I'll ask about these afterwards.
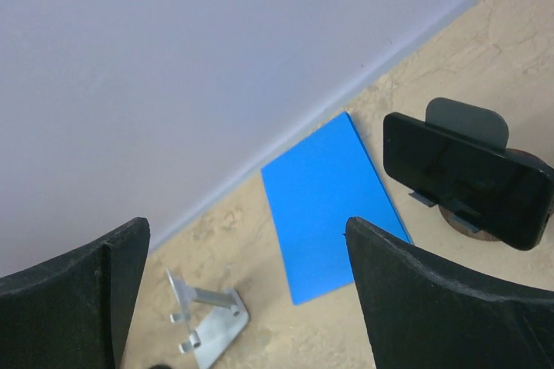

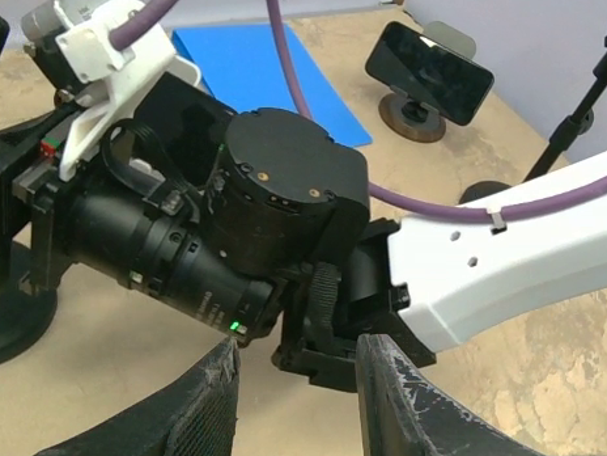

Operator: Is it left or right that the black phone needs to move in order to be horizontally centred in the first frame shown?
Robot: left
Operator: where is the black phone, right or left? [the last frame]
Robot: right
